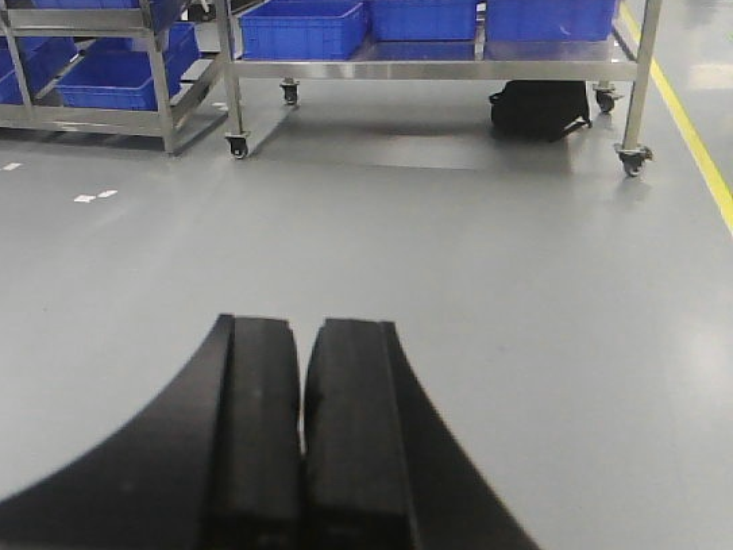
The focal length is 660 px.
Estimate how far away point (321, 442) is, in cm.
8.7
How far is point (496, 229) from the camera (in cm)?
195.3
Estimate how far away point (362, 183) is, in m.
2.29
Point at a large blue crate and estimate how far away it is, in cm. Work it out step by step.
Pixel: (315, 30)
Edges: (242, 27), (367, 27)
Apparent size = 367 − 242 = 125 px
Real size ≈ 48.6 cm
Depth = focal length × real size ÷ apparent size = 660 × 48.6 ÷ 125 = 256.6 cm
